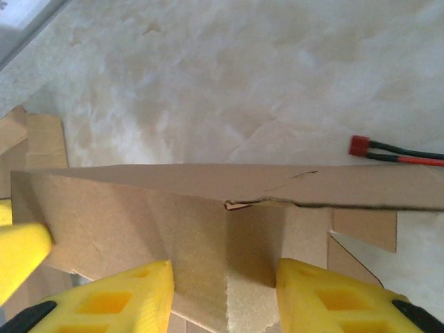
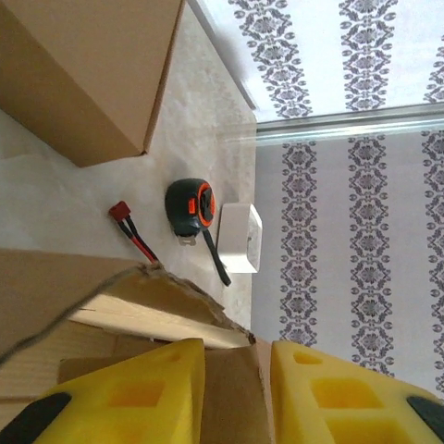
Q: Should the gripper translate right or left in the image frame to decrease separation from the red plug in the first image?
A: Right
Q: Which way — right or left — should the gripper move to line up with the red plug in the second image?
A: Left
